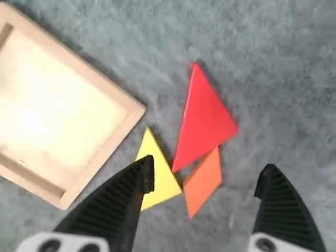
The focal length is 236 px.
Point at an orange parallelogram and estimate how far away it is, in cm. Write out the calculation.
Pixel: (204, 179)
Edge pixels: (191, 172), (214, 191)
Size in pixels = sqrt((214 - 191)^2 + (191 - 172)^2) = 30 px
True size ≈ 2.9 cm
Distance from the camera = focal length * true size / size in pixels = 236 * 2.9 / 30 = 22.8 cm
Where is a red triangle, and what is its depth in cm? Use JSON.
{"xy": [201, 123], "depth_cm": 19.6}
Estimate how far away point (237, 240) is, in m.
0.245
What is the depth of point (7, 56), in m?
0.179
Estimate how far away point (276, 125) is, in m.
0.208
